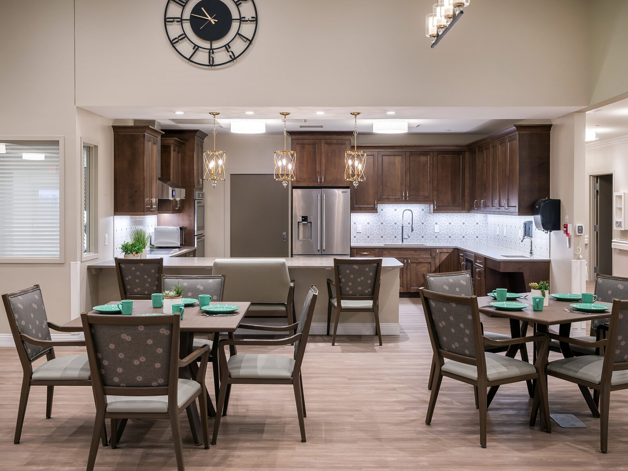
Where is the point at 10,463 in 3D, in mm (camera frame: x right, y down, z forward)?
(-1654, 1240, 2728)

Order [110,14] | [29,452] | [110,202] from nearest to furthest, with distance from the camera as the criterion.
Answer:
[29,452]
[110,14]
[110,202]

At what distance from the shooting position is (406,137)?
8571 millimetres

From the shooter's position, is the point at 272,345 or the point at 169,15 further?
the point at 169,15

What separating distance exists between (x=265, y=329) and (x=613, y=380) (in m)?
2.08

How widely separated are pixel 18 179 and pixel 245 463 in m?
4.04

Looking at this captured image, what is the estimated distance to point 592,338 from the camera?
11.5 ft

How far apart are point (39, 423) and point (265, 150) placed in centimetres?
601

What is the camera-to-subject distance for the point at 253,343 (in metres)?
2.93

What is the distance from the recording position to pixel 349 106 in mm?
5053

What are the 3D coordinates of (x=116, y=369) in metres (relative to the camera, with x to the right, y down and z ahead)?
(-0.95, 0.64, 2.40)

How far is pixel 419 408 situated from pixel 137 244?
3.87m

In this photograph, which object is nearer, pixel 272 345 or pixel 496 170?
pixel 272 345

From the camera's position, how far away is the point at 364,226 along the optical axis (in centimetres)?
864

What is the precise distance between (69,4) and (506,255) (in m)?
5.75

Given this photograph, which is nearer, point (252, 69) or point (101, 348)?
point (101, 348)

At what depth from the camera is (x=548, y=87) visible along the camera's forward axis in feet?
16.6

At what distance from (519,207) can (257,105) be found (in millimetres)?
3321

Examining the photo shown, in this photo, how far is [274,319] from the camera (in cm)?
566

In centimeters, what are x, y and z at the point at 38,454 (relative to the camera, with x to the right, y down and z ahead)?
(-156, 124, 283)

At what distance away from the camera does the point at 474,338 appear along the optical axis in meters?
2.87

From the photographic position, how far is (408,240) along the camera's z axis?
865 cm

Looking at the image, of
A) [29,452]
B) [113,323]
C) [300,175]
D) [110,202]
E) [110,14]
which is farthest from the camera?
[300,175]
